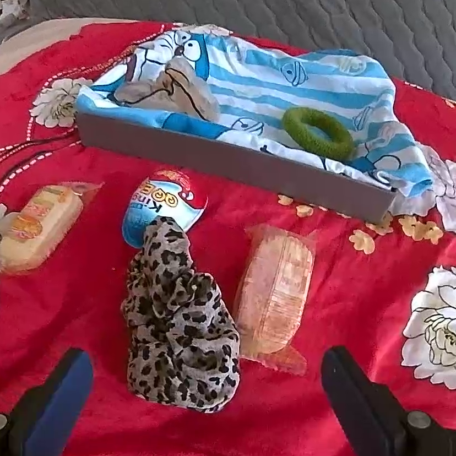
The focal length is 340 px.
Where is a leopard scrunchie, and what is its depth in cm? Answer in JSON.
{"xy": [173, 331], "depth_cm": 16.2}
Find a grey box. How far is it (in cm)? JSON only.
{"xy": [228, 161], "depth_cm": 27.2}
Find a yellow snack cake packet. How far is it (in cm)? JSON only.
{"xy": [42, 227], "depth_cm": 22.1}
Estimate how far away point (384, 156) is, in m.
0.25
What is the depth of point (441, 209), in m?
0.27
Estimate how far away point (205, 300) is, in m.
0.16
